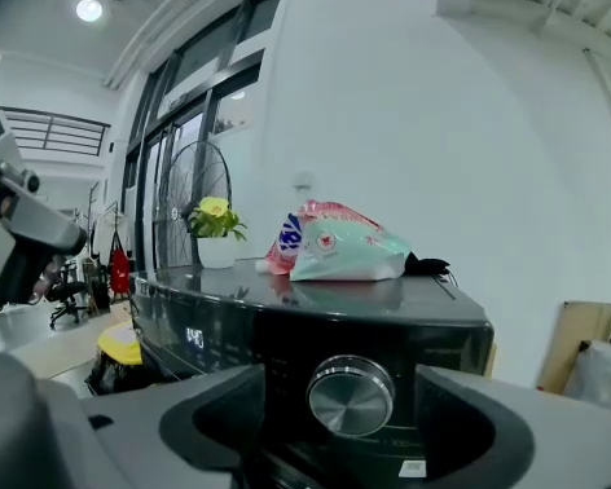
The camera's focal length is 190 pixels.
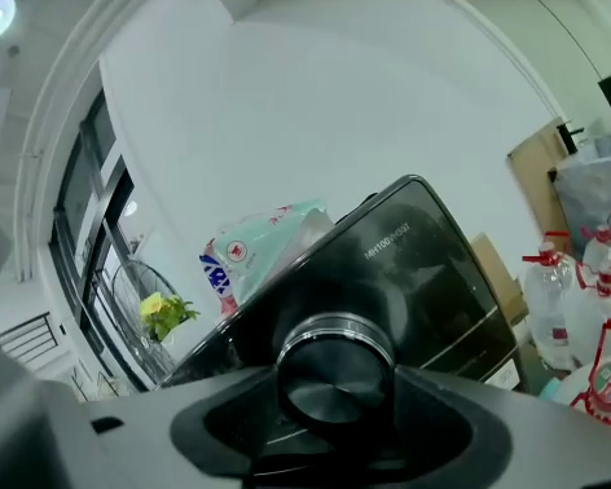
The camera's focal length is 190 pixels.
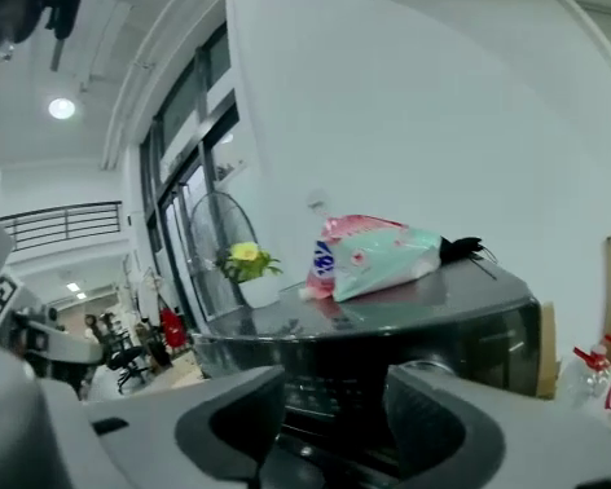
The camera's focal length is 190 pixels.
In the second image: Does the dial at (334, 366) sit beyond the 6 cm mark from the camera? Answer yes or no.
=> Yes.
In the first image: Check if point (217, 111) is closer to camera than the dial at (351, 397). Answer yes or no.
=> No.
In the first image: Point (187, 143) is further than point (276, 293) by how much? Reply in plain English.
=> Point (187, 143) sits 186.0 cm further back.
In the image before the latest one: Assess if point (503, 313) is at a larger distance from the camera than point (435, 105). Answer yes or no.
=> No.
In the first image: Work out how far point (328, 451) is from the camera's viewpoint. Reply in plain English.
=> 12.4 cm.
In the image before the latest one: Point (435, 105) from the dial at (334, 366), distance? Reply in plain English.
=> That's roughly 108.9 cm.
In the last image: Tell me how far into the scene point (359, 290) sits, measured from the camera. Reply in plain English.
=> Depth: 25.3 cm.
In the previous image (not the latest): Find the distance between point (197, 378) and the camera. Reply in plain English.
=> Looks like 12.5 cm.
